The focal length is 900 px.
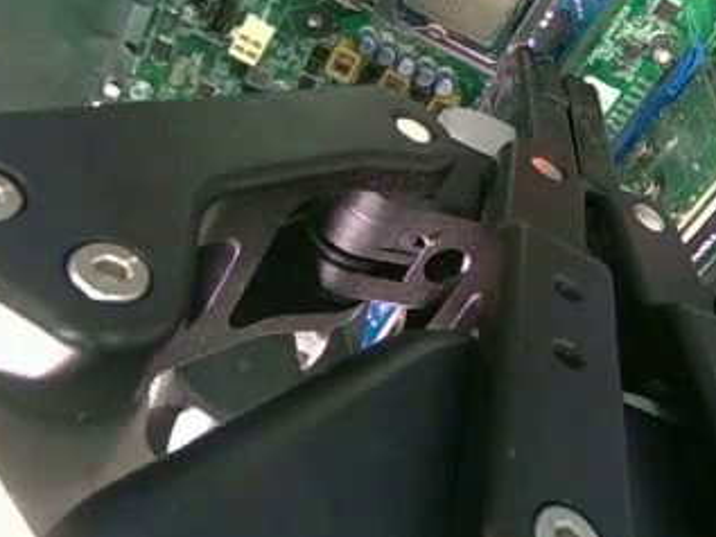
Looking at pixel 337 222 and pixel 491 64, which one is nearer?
pixel 337 222

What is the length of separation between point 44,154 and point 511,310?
46 millimetres

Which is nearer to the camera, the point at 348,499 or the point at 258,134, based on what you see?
the point at 348,499

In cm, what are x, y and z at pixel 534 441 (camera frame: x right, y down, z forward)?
(1.4, 1.4, 7.4)

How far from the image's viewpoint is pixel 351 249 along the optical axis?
0.379ft

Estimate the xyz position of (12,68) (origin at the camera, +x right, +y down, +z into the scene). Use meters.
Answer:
(-0.084, -0.050, 0.228)

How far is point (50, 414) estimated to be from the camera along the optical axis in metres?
0.078

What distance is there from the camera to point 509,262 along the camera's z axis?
0.314 ft

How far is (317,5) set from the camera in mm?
293

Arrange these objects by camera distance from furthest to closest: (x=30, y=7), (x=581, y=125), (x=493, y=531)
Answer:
(x=30, y=7) → (x=581, y=125) → (x=493, y=531)

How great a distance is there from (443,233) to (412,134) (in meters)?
0.014

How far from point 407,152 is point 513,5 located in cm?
17.9

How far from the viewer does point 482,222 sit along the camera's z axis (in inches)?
4.57

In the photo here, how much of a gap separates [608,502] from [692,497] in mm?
19

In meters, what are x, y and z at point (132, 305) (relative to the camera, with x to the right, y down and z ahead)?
(-0.018, 0.003, 0.075)

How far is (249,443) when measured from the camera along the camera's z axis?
0.072 m

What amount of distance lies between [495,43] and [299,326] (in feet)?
0.648

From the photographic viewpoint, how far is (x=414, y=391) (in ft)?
0.275

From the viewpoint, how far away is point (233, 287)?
0.103 metres

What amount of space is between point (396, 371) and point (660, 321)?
0.037 m

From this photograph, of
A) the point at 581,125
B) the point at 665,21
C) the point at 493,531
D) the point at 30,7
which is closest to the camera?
the point at 493,531

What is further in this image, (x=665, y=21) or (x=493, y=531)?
(x=665, y=21)

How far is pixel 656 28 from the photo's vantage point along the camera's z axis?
0.276 metres
